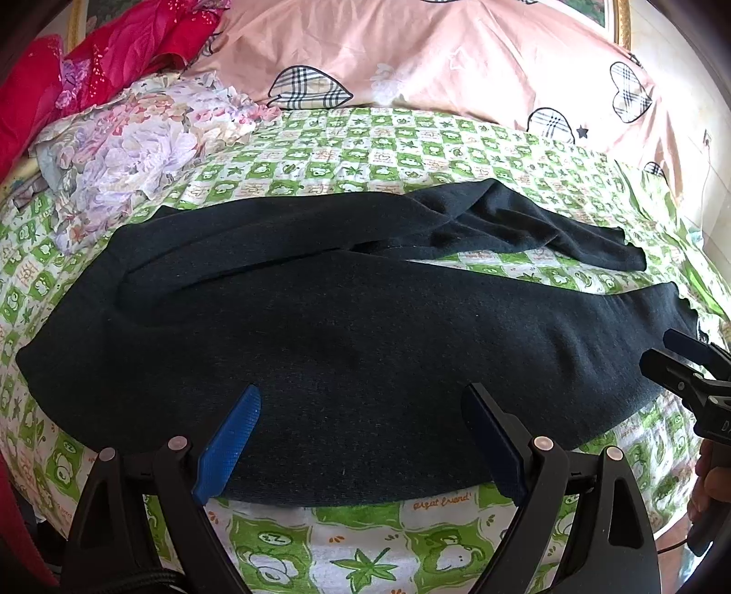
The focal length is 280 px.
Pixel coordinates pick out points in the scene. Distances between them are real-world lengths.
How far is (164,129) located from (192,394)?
43.0cm

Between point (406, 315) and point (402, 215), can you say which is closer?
point (406, 315)

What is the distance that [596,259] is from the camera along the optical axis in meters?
0.24

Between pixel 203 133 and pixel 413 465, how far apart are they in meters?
0.53

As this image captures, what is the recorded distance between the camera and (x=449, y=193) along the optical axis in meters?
0.25

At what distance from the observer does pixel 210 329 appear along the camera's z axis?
16.3 cm

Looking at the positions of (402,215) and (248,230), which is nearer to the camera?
(248,230)

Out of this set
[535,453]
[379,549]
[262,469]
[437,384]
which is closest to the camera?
[535,453]

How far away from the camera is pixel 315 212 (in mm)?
200

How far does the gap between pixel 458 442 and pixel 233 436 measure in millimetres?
106

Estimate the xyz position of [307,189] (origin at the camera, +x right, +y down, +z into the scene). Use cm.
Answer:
(-5.9, -13.6, 30.2)

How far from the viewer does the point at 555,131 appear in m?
0.45

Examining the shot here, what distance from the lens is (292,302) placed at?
0.585 ft

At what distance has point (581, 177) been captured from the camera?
404 millimetres

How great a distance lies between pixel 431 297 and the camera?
187mm

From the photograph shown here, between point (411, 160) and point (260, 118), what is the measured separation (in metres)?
0.33

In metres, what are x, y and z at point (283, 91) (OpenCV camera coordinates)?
(-0.155, -0.440, 0.436)

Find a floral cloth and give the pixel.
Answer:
(136, 151)
